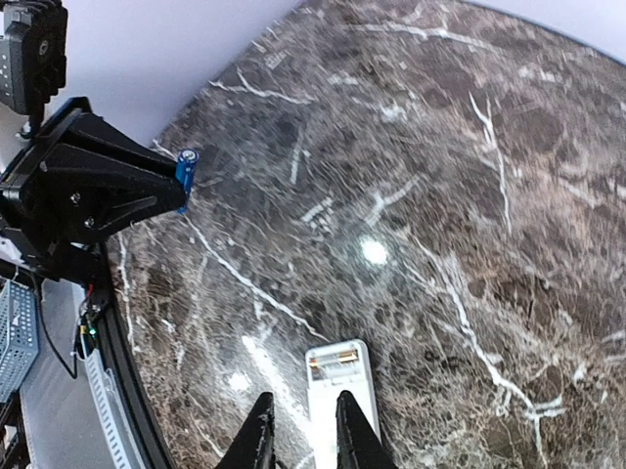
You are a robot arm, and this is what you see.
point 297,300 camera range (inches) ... 12.7
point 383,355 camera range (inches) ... 10.4
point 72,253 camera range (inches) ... 18.7
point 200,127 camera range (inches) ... 21.3
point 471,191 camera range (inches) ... 11.1
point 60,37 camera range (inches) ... 4.5
